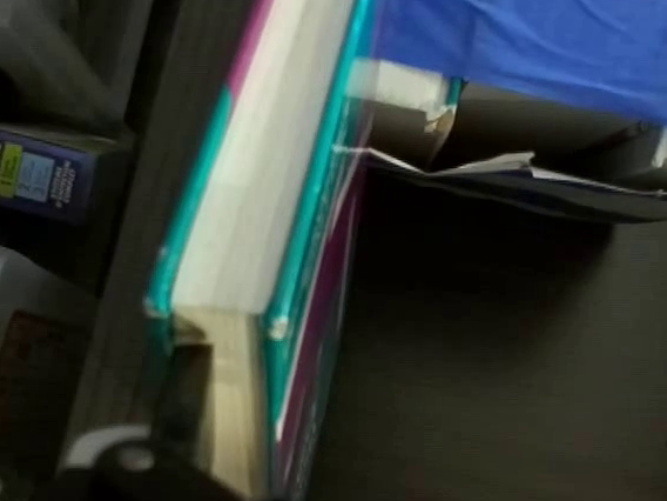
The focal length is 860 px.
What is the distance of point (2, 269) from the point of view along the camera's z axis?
33.9cm

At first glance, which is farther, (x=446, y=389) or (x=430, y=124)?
(x=446, y=389)

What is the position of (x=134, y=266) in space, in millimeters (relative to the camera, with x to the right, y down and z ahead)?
(-46, 4, 198)

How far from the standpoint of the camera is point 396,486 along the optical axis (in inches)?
19.66

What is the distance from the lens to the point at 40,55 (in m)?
0.402

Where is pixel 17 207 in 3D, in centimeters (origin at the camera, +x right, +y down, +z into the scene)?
(-14.2, -1.9, 38.0)

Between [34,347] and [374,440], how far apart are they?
0.214 meters

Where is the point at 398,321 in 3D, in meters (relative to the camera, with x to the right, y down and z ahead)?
(0.039, 0.044, 0.527)

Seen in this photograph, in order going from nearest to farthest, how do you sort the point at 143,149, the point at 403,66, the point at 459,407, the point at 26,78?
1. the point at 143,149
2. the point at 403,66
3. the point at 26,78
4. the point at 459,407

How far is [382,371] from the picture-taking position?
0.518 meters

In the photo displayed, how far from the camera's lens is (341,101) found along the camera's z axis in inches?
6.68

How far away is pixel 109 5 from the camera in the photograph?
0.484 m

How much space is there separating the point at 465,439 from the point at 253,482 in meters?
0.362

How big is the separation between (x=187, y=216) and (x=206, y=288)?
1.6 cm

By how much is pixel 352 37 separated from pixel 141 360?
8.5cm

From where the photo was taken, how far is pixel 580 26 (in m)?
0.309

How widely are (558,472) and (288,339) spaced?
1.320 feet

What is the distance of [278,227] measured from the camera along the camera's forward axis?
15.6 centimetres

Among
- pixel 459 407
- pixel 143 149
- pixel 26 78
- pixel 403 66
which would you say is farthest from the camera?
pixel 459 407

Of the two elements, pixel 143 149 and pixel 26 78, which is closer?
pixel 143 149

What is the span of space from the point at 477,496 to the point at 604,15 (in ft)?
0.969

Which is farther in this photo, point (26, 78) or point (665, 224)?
point (665, 224)

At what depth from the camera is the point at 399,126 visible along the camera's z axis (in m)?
0.316
